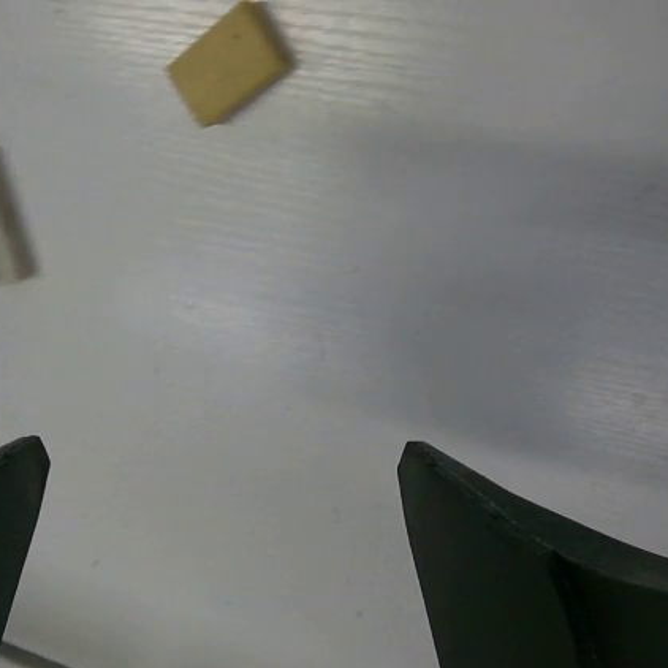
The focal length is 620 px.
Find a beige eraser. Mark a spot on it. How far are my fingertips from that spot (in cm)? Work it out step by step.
Where the fingertips would meet: at (218, 455), depth ~ 14.9 cm
Beige eraser: at (241, 56), depth ~ 18.7 cm
Forward = object depth - fingertip depth = 18.7 - 14.9 = 3.8 cm
Right of the fingertips ~ 0.5 cm
Down from the fingertips ~ -11.6 cm
Straight-line distance = sqrt(forward**2 + right**2 + down**2) = sqrt(3.8**2 + 0.5**2 + (-11.6)**2) = 12.2 cm
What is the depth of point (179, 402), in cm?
27.0
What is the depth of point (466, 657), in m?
0.105
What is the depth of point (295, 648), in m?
0.320
